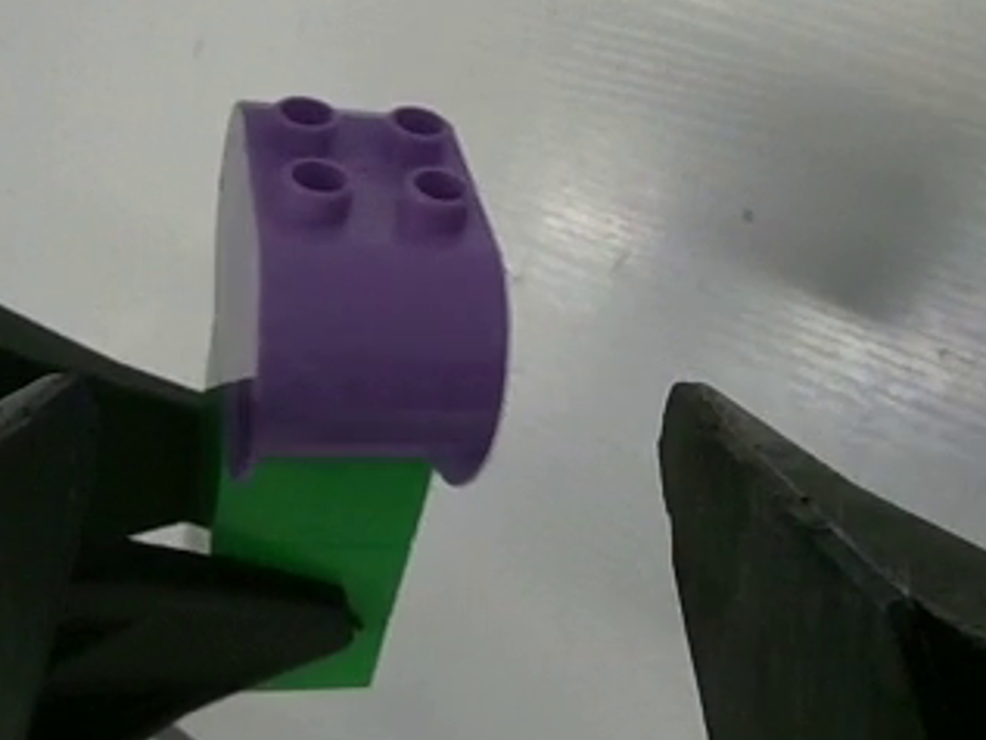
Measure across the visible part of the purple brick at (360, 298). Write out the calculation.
Real size ≈ 4.9 cm
Edges: (354, 454), (369, 112)
Size in the image = sqrt((369 - 354)^2 + (454 - 112)^2) = 342 px
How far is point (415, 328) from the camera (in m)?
0.153
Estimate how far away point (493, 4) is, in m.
0.344
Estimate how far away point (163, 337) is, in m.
0.459
